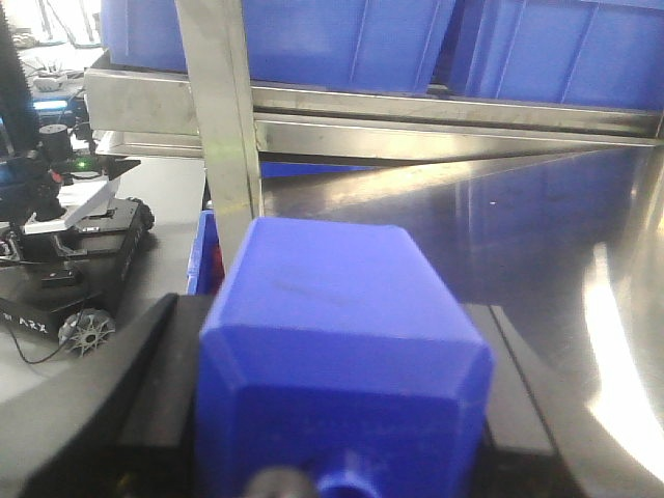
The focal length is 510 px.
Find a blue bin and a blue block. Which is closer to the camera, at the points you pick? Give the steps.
Blue bin: pixel (584, 52), depth: about 68.4 cm
Blue block: pixel (347, 367), depth: about 6.9 cm
Depths: 6.9 < 68.4
Answer: blue block
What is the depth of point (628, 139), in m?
0.713
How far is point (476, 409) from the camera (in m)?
0.070
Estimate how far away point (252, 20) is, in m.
0.641
